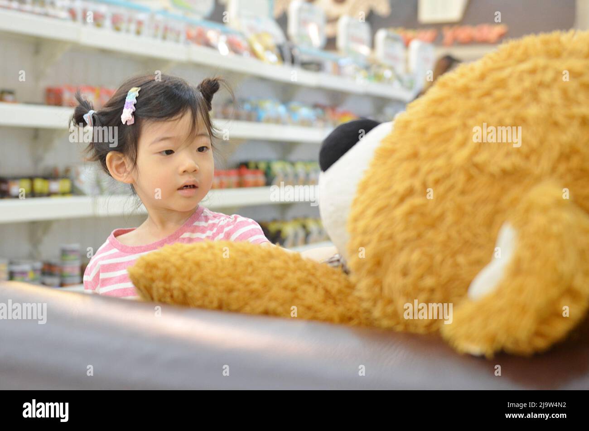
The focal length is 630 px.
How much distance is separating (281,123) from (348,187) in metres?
3.84

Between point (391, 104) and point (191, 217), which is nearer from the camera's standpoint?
point (191, 217)

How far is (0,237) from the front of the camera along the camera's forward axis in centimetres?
318

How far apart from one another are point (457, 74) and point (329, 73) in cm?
457

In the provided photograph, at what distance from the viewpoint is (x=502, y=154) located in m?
0.61

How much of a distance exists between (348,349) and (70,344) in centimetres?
30

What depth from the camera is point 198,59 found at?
367 centimetres

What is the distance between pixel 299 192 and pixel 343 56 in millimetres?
1630

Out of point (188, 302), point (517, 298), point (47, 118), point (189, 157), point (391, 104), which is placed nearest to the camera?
point (517, 298)

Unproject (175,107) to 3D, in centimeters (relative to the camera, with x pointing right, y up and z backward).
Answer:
(-26, 24, -138)

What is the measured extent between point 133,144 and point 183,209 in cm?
19

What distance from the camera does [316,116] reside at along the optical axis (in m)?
5.05

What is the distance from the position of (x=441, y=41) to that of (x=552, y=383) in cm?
935

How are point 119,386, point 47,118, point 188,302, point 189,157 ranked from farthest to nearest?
point 47,118 > point 189,157 > point 188,302 > point 119,386

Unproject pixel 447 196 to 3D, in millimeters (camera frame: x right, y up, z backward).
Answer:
(155, 19, -638)

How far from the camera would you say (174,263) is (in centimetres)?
78

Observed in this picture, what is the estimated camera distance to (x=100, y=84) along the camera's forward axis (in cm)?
367

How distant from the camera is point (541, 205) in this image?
521 millimetres

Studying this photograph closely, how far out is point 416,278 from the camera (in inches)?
25.6

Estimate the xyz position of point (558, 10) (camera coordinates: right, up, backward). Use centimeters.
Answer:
(361, 280, -862)

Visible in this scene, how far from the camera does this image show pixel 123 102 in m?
1.50

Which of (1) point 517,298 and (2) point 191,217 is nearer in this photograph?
(1) point 517,298
